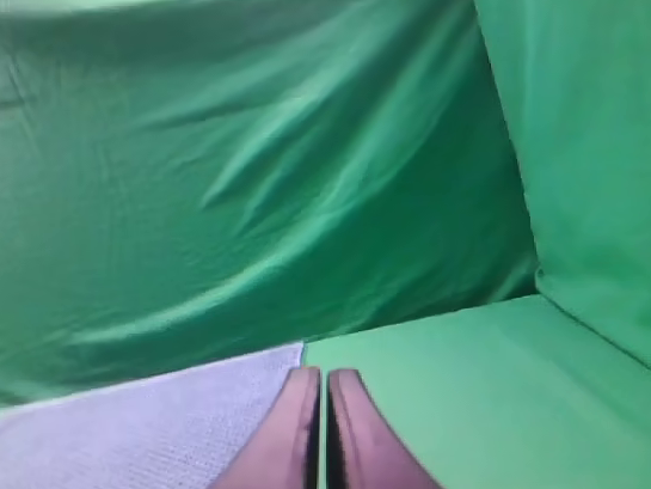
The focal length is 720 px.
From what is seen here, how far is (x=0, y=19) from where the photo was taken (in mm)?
463

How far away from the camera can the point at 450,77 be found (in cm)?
52.1

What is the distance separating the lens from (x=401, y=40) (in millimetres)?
503

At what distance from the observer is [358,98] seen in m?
0.51

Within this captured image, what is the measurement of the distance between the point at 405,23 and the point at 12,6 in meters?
0.25

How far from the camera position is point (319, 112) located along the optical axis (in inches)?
20.22

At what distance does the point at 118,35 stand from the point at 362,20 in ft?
0.53

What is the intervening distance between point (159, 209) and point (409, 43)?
21.0 cm

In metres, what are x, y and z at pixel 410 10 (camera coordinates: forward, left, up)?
(0.498, -0.057, 0.156)

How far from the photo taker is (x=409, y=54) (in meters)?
0.51

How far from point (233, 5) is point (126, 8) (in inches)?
2.66

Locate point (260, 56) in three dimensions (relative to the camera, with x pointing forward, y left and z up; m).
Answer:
(0.493, 0.043, 0.126)

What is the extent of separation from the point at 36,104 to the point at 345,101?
20.8 cm

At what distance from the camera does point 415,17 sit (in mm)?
500

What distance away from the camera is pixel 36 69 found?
0.48 m

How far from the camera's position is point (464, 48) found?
51.5 centimetres

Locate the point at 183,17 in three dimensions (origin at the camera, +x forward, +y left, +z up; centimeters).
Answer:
(47.1, 9.1, 14.5)

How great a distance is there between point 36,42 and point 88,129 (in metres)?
0.06
